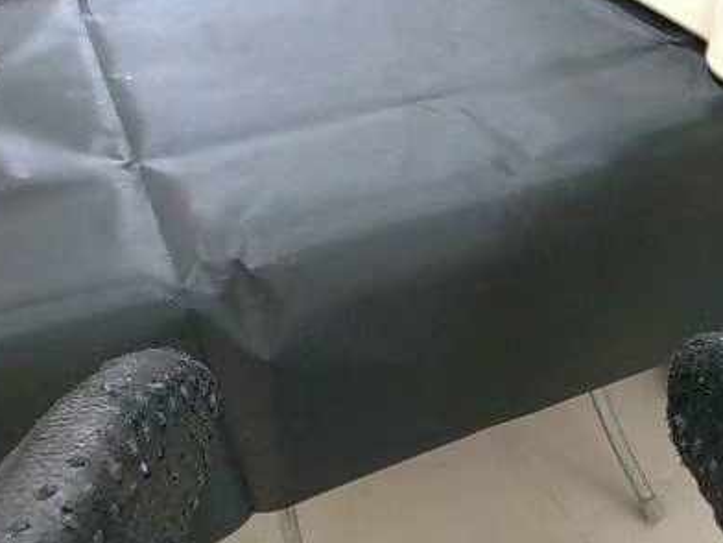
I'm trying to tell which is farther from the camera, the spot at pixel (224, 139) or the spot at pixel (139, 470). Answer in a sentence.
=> Of the two, the spot at pixel (224, 139) and the spot at pixel (139, 470), the farther is the spot at pixel (224, 139).
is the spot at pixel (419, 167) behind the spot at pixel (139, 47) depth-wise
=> No.
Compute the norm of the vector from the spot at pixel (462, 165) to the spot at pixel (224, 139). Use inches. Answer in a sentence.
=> Going straight from the spot at pixel (462, 165) to the spot at pixel (224, 139) covers 3.9 inches.
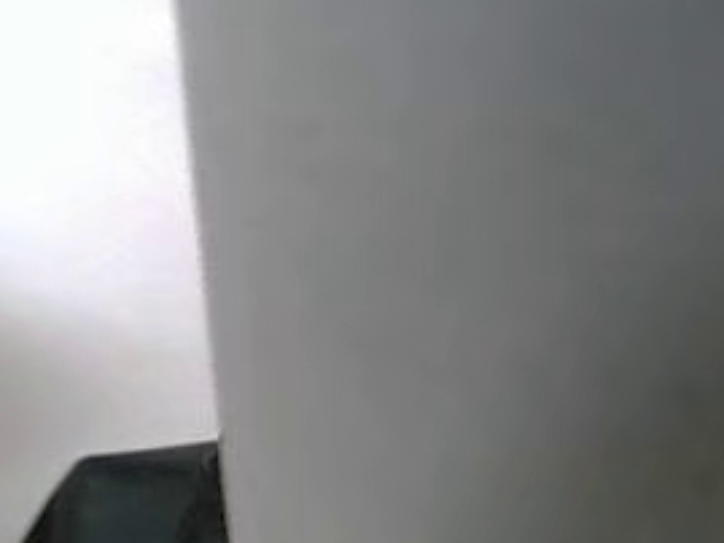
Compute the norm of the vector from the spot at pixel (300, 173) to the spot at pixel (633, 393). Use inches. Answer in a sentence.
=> Going straight from the spot at pixel (300, 173) to the spot at pixel (633, 393) covers 0.7 inches.
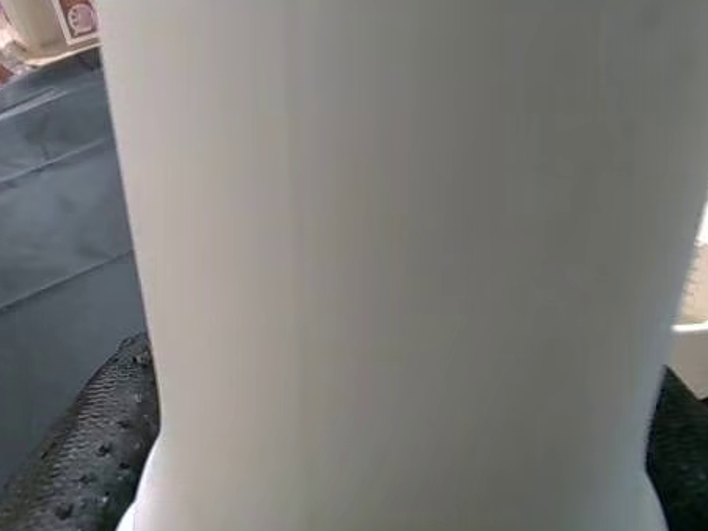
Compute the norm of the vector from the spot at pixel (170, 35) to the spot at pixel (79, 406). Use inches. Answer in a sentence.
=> Going straight from the spot at pixel (170, 35) to the spot at pixel (79, 406) covers 1.6 inches.
